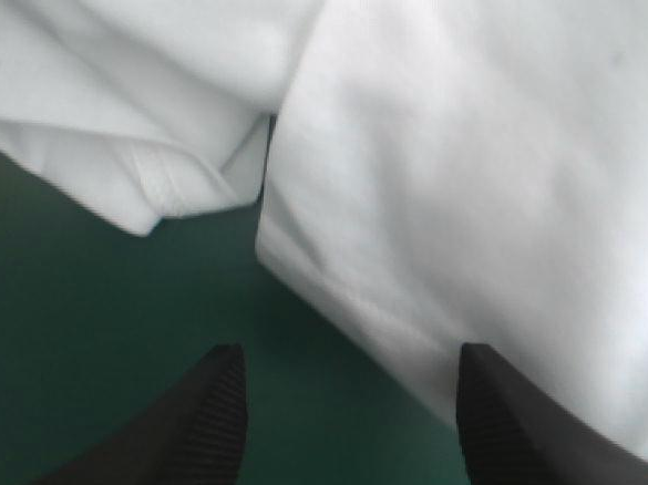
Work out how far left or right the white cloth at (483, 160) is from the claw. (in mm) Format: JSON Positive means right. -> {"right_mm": 29}
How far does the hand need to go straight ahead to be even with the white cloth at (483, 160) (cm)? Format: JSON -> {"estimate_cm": 1.3}
